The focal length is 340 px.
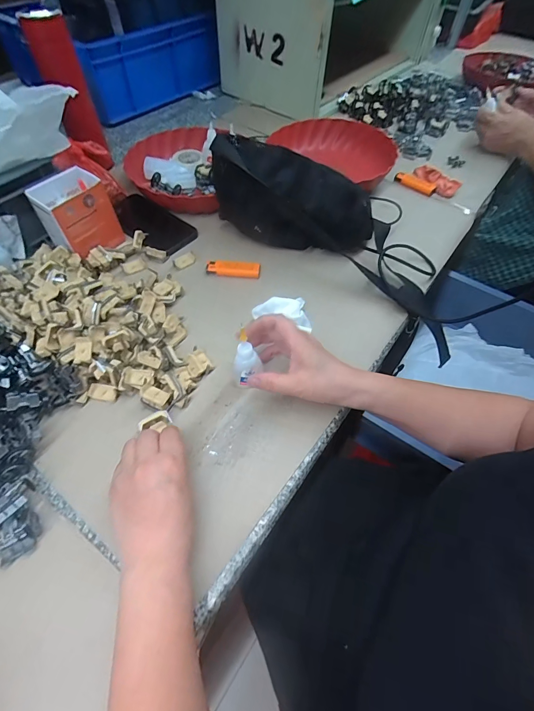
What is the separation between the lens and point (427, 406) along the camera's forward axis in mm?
353

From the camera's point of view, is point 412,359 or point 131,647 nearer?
point 131,647

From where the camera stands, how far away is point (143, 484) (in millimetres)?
279

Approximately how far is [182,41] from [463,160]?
709 mm

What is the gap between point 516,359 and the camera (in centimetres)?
73.3

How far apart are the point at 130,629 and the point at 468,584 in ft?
0.723

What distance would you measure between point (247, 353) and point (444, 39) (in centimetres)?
149.8

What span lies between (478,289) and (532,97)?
492mm

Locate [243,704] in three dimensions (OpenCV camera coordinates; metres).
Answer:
(-0.048, 0.716, 0.702)

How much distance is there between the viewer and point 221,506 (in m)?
0.334

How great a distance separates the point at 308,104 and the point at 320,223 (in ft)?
1.965

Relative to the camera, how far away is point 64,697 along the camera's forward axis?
0.257 metres

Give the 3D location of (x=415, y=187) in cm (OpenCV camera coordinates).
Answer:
(28.8, -32.6, 66.2)

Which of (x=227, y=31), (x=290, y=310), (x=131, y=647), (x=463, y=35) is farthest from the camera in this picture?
(x=463, y=35)

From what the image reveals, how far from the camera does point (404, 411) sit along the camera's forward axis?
1.172 ft

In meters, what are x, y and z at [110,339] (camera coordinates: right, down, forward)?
(-0.183, -0.018, 0.400)

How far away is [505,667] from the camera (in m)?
0.161

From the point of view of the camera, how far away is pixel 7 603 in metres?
0.290

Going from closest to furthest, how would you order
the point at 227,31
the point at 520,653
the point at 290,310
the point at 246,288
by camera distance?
1. the point at 520,653
2. the point at 290,310
3. the point at 246,288
4. the point at 227,31

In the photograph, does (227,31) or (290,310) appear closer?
(290,310)

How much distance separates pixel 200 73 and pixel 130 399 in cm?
93.1

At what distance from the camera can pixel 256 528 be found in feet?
1.065

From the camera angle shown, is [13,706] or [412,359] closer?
[13,706]
